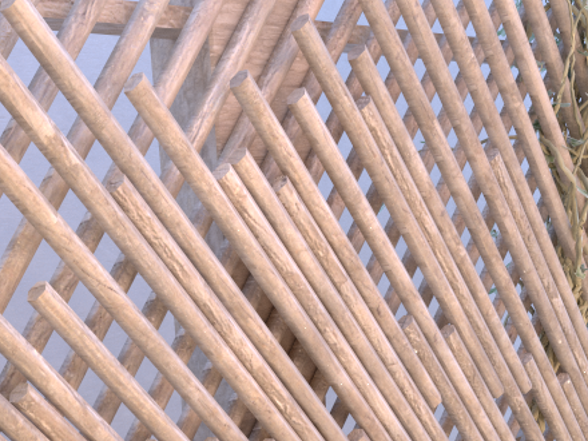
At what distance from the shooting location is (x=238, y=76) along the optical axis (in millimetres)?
1843

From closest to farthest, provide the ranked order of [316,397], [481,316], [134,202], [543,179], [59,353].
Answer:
[134,202], [316,397], [481,316], [543,179], [59,353]

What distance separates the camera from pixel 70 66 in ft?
5.13

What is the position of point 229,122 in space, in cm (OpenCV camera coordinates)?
(-10, -14, 193)

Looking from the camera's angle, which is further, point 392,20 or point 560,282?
point 560,282

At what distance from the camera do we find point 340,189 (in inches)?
79.7

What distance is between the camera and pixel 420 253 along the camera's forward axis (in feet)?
7.18

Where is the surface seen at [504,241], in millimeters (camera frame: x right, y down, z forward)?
(418, 47, 2458)

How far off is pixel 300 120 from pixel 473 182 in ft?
2.03

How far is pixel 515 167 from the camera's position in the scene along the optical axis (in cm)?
244

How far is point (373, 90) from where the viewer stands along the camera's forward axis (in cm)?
209

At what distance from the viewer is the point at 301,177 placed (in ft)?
6.31

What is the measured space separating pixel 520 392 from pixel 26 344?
133cm

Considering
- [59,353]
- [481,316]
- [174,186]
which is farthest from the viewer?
[59,353]

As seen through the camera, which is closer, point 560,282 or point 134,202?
point 134,202

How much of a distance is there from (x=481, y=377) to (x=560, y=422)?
0.37 m

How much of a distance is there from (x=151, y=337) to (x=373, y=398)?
57cm

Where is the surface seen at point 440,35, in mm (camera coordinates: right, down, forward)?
(262, -302, 2438)

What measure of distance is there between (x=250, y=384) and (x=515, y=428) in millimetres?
995

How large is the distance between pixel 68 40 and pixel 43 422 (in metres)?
0.49

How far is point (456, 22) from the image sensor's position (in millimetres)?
2275

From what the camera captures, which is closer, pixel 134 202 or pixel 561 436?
pixel 134 202

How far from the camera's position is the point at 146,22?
69.5 inches
